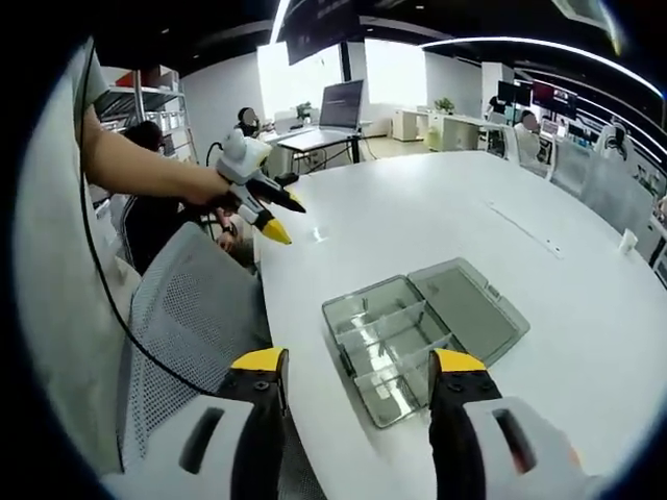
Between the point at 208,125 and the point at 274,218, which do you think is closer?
the point at 274,218

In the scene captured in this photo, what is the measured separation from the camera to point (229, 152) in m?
0.27

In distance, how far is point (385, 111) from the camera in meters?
3.74

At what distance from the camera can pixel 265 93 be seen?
2857mm

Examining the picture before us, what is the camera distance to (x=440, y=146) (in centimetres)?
327.3

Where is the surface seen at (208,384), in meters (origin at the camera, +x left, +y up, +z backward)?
(0.149, -0.140, -0.167)

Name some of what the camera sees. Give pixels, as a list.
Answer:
- clear fixture (421, 323)

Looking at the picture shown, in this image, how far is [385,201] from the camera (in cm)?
54.8

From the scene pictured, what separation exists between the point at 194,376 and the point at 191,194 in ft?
0.91

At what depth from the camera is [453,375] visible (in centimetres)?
7.4

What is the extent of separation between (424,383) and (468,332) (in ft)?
0.26

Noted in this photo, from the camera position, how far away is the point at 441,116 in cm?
294.4

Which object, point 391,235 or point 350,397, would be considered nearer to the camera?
point 350,397

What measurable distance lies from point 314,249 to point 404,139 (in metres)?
4.28

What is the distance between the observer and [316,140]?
0.81 m

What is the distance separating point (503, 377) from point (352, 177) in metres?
0.68

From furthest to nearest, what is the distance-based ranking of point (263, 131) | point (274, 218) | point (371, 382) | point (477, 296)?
point (263, 131)
point (274, 218)
point (477, 296)
point (371, 382)

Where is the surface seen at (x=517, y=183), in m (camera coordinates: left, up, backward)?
(-0.644, 0.268, -0.634)
